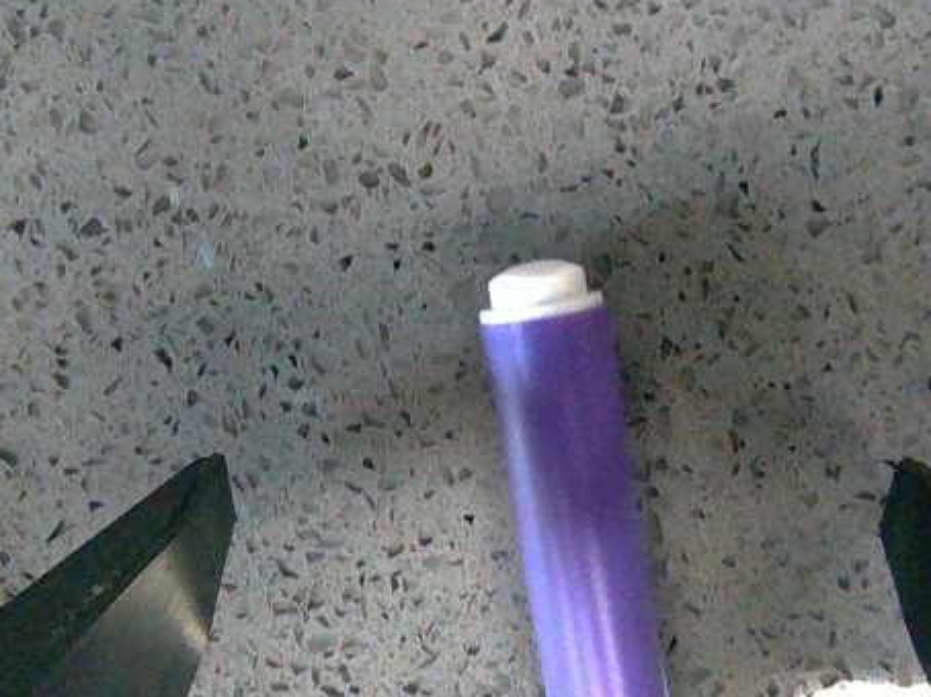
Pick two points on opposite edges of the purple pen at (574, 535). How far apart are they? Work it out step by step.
Physical size ≈ 1.5 cm
Opposite edges: (520, 545), (643, 523)
Size in pixels = √((643 - 520)² + (545 - 523)²) = 125 px
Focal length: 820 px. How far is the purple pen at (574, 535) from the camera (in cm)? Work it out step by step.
Depth = focal length · physical size / size in pixels = 820 · 1.5 / 125 = 9.8 cm
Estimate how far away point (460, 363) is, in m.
0.111
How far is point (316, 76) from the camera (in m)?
0.109
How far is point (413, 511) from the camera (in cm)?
11.3
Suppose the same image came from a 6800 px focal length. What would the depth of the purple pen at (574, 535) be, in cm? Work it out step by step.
Depth = focal length · physical size / size in pixels = 6800 · 1.5 / 125 = 81.6 cm
